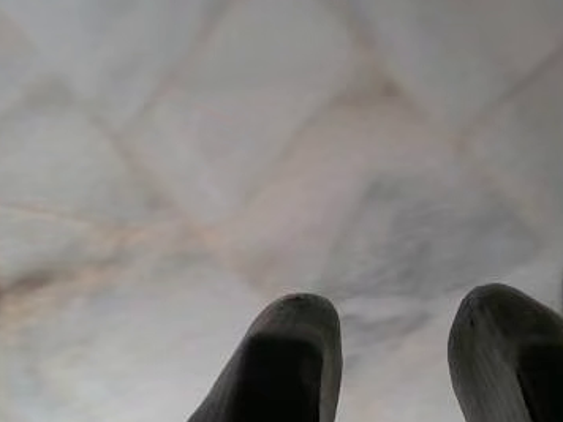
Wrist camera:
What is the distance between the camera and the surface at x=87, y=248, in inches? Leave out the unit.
29.2
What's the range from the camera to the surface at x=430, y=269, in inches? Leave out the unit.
25.5
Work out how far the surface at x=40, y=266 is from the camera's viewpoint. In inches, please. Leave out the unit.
29.8
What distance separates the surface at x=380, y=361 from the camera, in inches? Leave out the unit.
25.7
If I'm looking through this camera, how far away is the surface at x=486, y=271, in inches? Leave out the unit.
24.9
